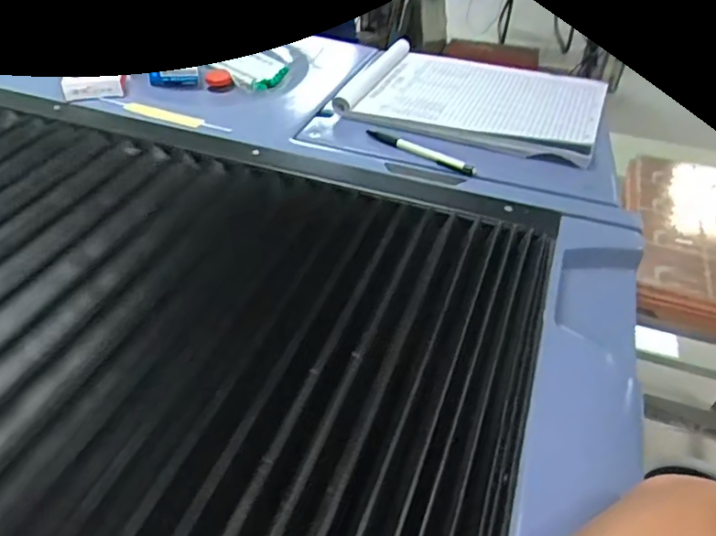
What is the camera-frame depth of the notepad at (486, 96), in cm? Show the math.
Opposite edges: (352, 76), (599, 130)
True size across the line of sight ≈ 32.3 cm
Apparent size = sqrt((599 - 352)^2 + (130 - 76)^2) = 253 px
Focal length ≈ 540 px
Distance from the camera = focal length * true size / apparent size = 540 * 32.3 / 253 = 68.9 cm
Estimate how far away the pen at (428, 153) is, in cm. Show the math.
Opposite edges: (367, 130), (475, 172)
True size across the line of sight ≈ 12.8 cm
Apparent size = sqrt((475 - 367)^2 + (172 - 130)^2) = 116 px
Distance from the camera = focal length * true size / apparent size = 540 * 12.8 / 116 = 59.6 cm
